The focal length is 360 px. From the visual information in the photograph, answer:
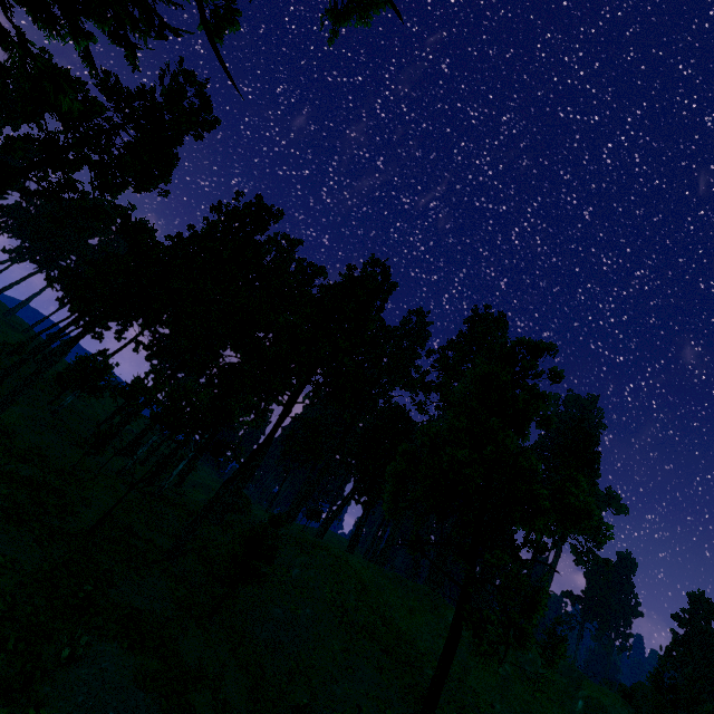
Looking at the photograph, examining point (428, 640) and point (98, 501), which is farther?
point (428, 640)

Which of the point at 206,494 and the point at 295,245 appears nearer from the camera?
the point at 295,245

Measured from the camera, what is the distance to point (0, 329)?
59.9m

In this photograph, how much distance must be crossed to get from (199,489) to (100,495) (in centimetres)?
4248

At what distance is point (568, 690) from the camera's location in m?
32.5

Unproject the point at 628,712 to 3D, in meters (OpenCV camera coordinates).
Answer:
(23.49, 30.73, 30.88)

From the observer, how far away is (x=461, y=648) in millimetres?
31875

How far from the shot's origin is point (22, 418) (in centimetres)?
3033

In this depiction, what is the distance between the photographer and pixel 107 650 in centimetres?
1136

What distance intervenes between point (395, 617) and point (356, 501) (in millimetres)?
23124

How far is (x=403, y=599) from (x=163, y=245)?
40829mm

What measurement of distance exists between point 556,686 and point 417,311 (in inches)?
1981

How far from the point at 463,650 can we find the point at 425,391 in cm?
2868

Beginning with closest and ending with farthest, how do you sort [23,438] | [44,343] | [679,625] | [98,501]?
[98,501]
[23,438]
[44,343]
[679,625]

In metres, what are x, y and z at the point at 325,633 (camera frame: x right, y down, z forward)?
(-2.22, 19.26, 24.91)

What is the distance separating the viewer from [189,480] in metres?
67.3

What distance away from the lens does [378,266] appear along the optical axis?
4800 cm

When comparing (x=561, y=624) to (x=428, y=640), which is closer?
(x=428, y=640)

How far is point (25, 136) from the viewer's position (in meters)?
30.9

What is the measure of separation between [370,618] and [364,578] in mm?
4401

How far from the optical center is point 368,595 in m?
31.7

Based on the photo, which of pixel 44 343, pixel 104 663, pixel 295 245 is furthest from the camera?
pixel 295 245

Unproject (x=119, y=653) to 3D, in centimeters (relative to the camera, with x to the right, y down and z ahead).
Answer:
(-763, 953, 1148)
